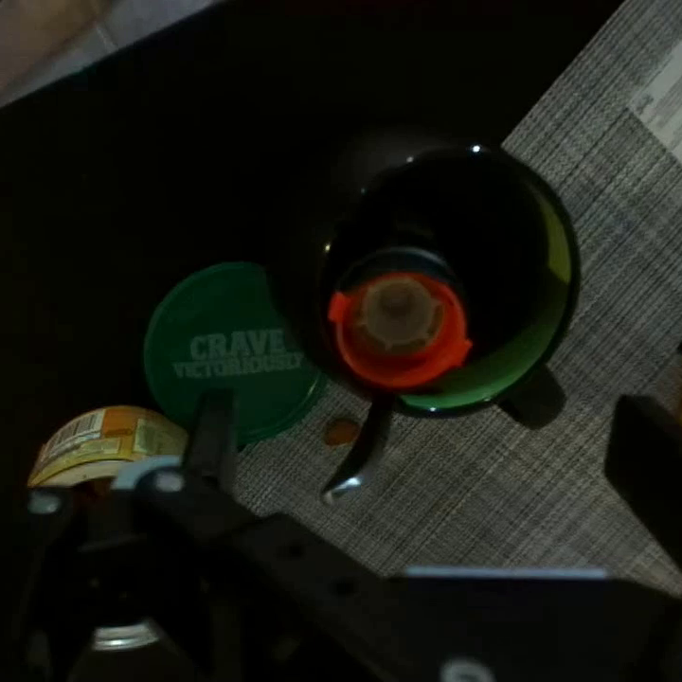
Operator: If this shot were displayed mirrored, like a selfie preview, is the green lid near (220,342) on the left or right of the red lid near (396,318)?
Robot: right
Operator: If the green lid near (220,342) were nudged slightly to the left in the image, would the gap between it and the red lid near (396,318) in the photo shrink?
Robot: no
